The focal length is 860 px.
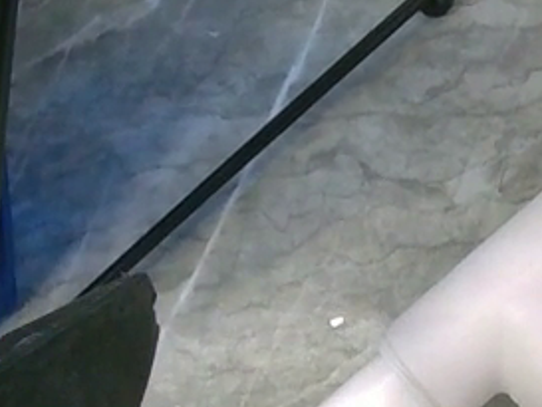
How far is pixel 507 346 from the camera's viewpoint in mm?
216

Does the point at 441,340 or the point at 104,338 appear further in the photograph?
the point at 441,340

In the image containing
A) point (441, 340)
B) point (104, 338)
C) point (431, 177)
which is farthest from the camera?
point (431, 177)

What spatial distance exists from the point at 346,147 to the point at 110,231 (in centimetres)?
8.3

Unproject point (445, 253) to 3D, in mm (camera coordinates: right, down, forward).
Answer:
(53, 15, 258)

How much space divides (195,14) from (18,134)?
0.07m

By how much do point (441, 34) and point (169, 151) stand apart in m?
0.10

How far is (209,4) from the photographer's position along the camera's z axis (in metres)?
0.30

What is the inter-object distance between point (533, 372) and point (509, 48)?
10.5cm

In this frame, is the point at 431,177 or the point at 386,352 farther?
the point at 431,177

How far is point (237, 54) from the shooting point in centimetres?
29.4

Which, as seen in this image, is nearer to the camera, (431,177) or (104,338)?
(104,338)

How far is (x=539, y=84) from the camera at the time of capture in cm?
25.8

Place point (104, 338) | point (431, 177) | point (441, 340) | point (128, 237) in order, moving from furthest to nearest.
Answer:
point (128, 237) > point (431, 177) > point (441, 340) > point (104, 338)

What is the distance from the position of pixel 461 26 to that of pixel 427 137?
0.125ft

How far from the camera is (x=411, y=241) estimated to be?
263 mm

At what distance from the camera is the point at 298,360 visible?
268 millimetres

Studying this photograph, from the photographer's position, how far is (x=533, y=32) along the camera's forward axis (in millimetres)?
261

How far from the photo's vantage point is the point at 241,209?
0.930 feet

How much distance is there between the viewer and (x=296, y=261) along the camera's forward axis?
274mm

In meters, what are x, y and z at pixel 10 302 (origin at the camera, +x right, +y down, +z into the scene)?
(-0.082, 0.032, 0.298)

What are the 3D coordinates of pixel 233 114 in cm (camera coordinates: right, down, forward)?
(-1.1, -2.9, 29.1)
